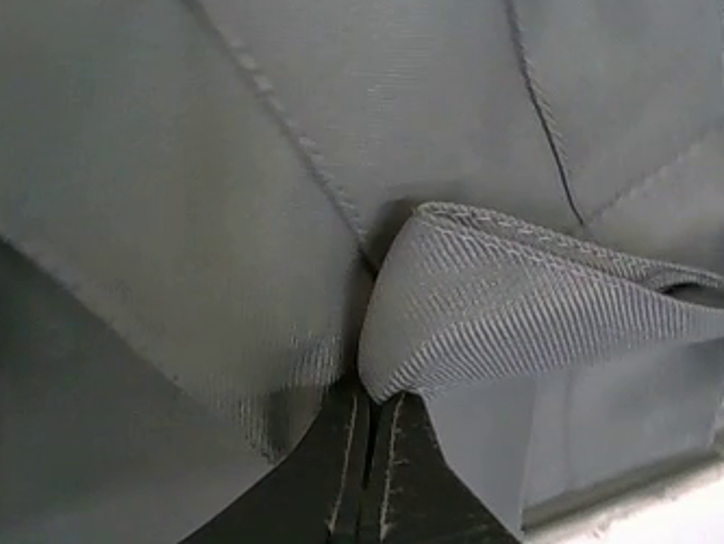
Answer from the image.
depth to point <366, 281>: 7.4 in.
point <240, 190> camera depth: 6.9 in.
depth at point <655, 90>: 8.2 in.
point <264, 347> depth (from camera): 7.3 in.
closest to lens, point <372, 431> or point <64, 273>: Point <372, 431>.
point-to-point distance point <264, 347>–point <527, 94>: 3.2 in.
